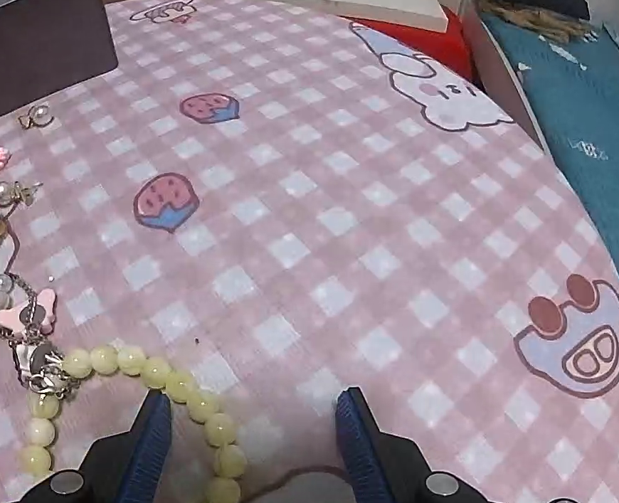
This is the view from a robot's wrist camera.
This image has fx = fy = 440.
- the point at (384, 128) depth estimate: 8.3 inches
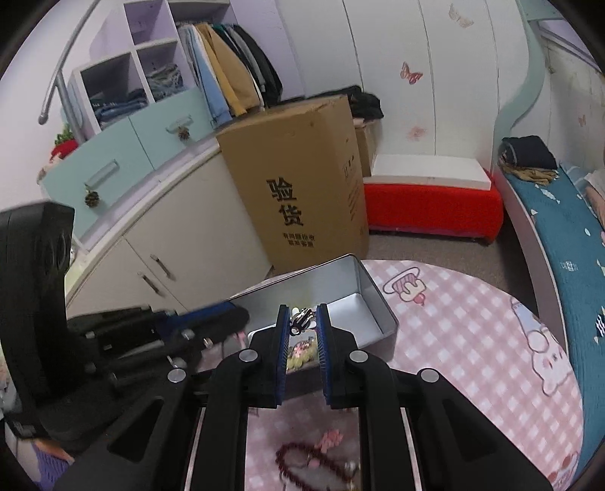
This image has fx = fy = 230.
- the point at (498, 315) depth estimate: 7.4 inches
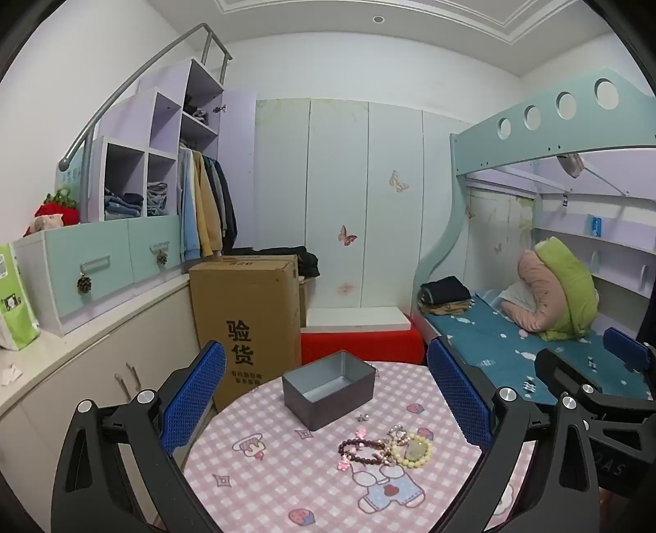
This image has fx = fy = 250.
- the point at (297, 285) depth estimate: 49.9 inches
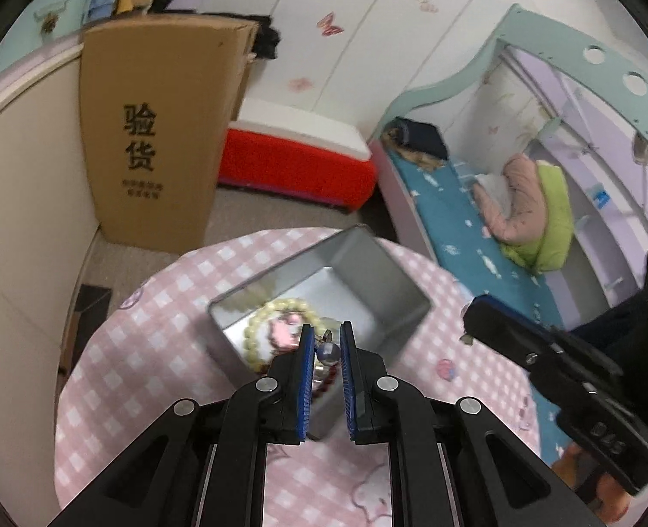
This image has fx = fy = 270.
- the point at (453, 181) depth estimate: 55.6 inches
